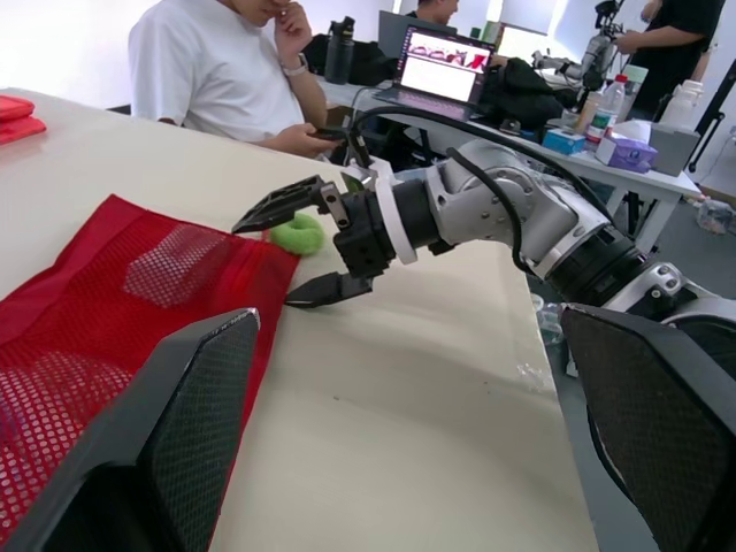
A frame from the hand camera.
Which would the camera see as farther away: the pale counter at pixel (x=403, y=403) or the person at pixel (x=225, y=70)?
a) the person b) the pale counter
a)
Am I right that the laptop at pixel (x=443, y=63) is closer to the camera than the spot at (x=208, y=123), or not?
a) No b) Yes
a)
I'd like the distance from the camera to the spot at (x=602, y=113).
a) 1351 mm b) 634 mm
a)
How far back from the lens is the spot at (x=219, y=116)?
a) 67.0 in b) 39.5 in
b)
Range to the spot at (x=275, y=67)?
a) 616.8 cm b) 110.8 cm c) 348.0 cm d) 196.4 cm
b)
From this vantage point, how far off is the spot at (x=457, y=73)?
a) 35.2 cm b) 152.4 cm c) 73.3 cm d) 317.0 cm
b)
